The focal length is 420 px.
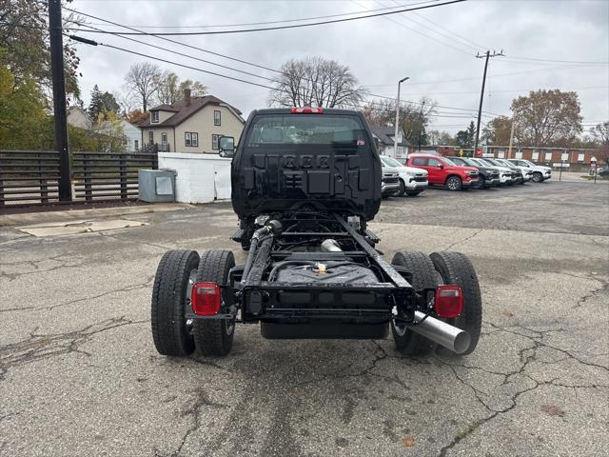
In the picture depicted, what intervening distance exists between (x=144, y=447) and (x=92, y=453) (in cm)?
26

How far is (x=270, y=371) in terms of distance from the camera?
322 cm

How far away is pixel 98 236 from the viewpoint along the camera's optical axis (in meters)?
8.46

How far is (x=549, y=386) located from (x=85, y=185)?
13.1m

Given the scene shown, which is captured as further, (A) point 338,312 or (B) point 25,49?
(B) point 25,49

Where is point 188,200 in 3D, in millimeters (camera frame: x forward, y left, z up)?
(13930, 3803, 923)

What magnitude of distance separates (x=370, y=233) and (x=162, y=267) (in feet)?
8.04

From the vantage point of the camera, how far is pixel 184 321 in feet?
10.5

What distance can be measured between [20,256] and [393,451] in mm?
6677

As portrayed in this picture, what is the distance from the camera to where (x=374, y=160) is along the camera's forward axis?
5.15 m

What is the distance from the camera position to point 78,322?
4.11 m

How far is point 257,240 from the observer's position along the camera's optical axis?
3709 mm

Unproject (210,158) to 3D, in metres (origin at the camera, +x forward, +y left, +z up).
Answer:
(14.20, 3.14, 2.34)

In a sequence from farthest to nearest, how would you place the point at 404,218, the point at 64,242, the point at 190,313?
the point at 404,218, the point at 64,242, the point at 190,313

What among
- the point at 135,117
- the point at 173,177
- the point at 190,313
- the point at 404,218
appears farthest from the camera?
the point at 135,117

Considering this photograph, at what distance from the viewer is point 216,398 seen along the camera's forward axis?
284cm

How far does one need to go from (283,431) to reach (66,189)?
12.3 metres

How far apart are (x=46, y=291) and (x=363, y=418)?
417cm

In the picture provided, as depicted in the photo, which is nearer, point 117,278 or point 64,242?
point 117,278

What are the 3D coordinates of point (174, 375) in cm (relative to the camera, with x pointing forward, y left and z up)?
(312, 96, -108)

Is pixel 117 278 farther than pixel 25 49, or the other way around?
pixel 25 49

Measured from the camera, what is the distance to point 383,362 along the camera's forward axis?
134 inches

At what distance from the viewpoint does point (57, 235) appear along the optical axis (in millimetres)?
8461
